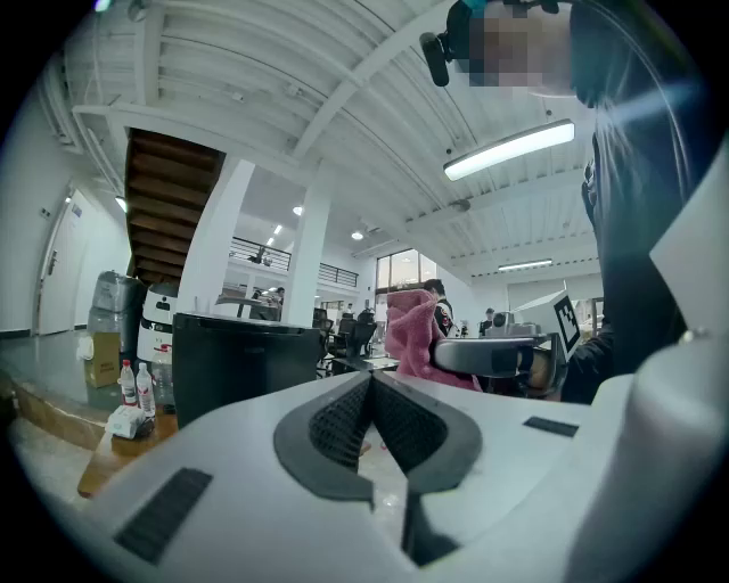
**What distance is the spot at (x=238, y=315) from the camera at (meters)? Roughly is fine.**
The camera is separated from the spot at (x=238, y=315) by 1.5 m.

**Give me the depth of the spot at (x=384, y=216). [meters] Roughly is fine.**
Relative to the camera, the spot at (x=384, y=216) sits at a depth of 2.4 m.

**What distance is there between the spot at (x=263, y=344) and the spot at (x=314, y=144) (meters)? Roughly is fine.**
The segment joining the spot at (x=263, y=344) and the spot at (x=314, y=144) has a length of 2.0 m.

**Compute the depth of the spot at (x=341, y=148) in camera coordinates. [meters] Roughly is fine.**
The spot at (x=341, y=148) has a depth from the camera of 1.5 m.

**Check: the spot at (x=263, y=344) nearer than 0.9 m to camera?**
yes

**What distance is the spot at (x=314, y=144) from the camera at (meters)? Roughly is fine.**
The spot at (x=314, y=144) appears at a camera distance of 1.5 m.

